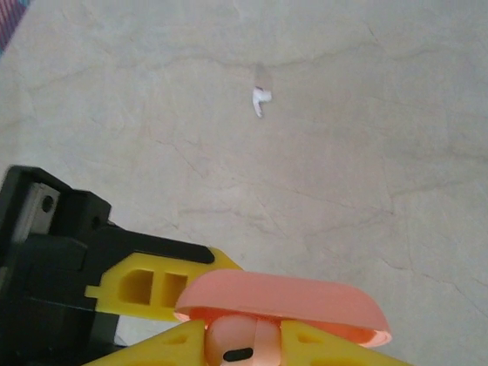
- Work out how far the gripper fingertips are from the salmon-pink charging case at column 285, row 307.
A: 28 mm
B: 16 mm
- B
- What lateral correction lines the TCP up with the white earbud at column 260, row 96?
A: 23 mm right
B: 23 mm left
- A
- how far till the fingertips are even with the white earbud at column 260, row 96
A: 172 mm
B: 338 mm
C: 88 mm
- B
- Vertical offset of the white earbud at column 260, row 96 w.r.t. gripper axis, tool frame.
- 17 mm up
